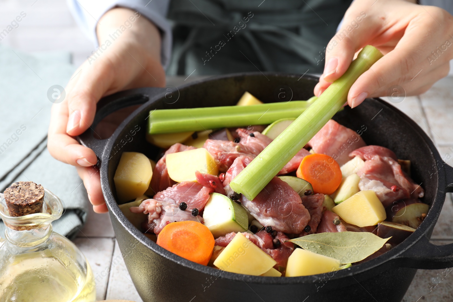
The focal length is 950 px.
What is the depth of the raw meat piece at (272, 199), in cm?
65.0
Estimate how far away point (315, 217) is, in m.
0.664
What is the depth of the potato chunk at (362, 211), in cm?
66.3
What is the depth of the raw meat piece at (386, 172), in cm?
69.0
